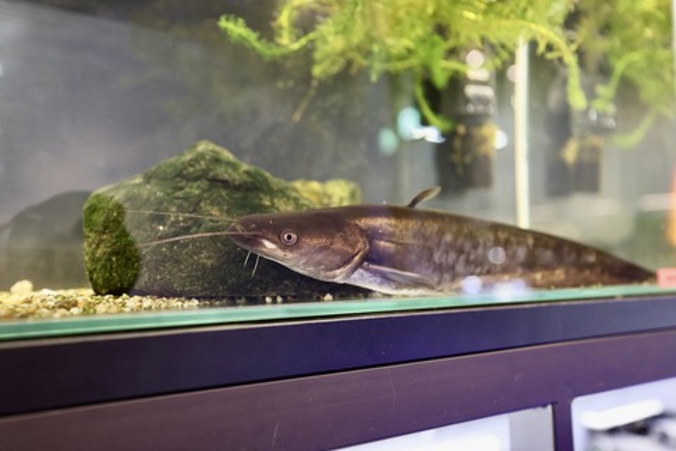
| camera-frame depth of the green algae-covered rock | 71.3 cm |
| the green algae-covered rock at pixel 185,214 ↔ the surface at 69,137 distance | 32.6 cm |
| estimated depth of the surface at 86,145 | 95.6 cm |
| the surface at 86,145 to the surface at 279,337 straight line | 48.7 cm |
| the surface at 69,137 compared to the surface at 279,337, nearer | the surface at 279,337 |
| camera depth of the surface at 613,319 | 84.8 cm |
